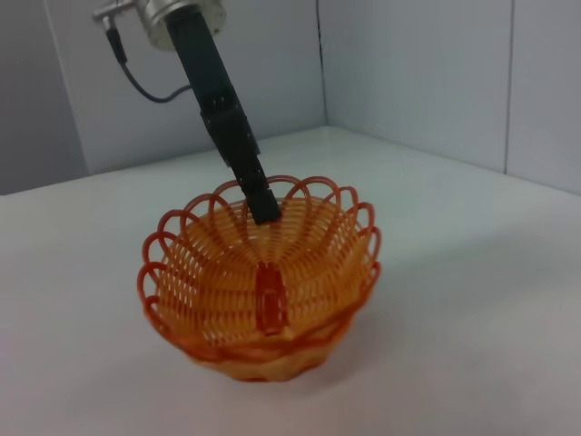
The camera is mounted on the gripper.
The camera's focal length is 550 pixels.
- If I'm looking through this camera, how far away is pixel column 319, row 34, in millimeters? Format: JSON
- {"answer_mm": 881}
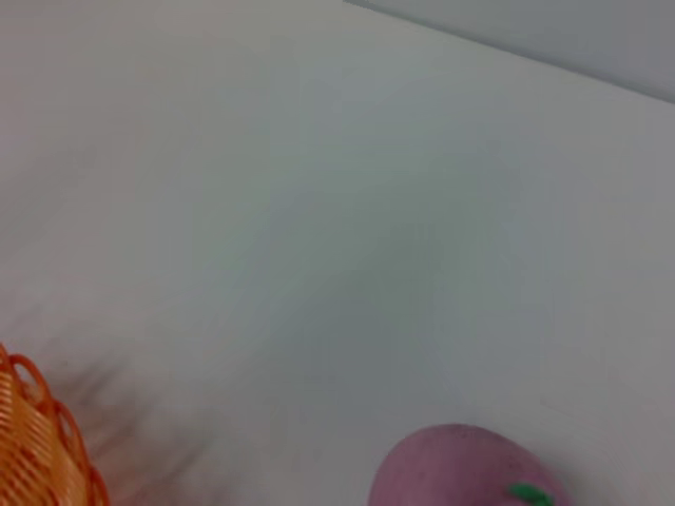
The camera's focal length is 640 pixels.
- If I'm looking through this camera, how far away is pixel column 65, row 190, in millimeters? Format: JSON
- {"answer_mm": 362}
